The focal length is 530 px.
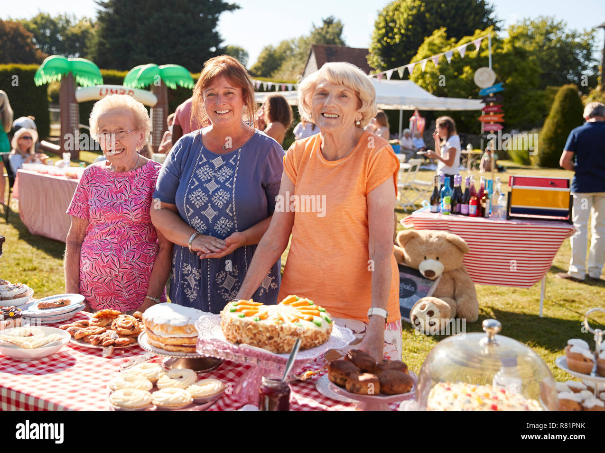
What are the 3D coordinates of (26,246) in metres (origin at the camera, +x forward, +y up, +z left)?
(7.92, -0.30, 4.16)

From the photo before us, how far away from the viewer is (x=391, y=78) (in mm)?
36776

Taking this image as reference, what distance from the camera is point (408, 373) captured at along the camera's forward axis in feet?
5.66

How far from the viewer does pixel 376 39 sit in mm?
38210

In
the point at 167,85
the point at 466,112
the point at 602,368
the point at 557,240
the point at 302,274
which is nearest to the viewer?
the point at 602,368

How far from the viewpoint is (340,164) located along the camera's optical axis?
88.1 inches

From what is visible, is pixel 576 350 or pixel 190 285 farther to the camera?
pixel 190 285

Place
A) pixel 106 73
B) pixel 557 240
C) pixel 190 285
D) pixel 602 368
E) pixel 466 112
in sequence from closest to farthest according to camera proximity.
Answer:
pixel 602 368, pixel 190 285, pixel 557 240, pixel 106 73, pixel 466 112

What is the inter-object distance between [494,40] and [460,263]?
27480mm

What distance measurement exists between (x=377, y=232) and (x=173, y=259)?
4.13 ft

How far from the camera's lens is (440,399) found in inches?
59.9

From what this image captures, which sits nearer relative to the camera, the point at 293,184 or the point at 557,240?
the point at 293,184

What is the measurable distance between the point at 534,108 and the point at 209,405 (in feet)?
104

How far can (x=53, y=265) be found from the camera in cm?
703

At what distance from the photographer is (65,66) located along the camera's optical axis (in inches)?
626

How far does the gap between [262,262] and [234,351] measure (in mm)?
716

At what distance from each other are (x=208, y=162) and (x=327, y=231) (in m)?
0.80

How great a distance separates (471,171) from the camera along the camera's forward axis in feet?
62.5

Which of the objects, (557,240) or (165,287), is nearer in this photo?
(165,287)

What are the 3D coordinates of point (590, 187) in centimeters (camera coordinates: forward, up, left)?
(702, 51, -382)

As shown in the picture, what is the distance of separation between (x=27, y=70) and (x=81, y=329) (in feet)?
73.0

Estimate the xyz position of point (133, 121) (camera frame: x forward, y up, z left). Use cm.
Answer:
(286, 57, 92)

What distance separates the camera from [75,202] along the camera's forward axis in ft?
9.48
